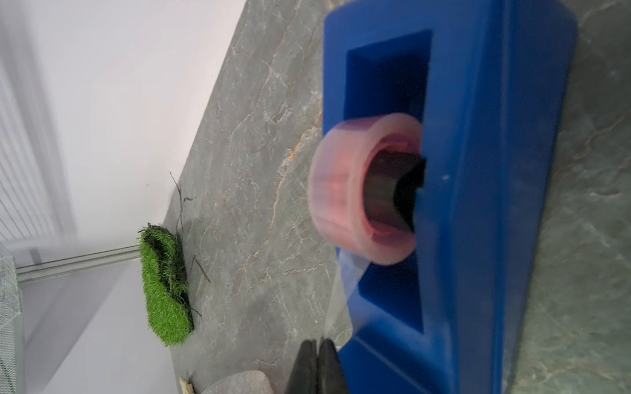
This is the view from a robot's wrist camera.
From this vantage point, how far off is the tape roll at column 356, row 196 (inches)?
Answer:
3.3
From this vantage point, how far off is the spot at pixel column 35, row 314 (inches)?
Answer:
28.1
From this vantage point, how far off is the blue tape dispenser at column 478, row 169 (inches)?
Answer:
2.9
From this vantage point, how far off is the spot at pixel column 447, row 183 (inches)?
Answer:
2.8
From this vantage point, how far off is the spot at pixel column 254, row 333 (inches)?
Answer:
13.0
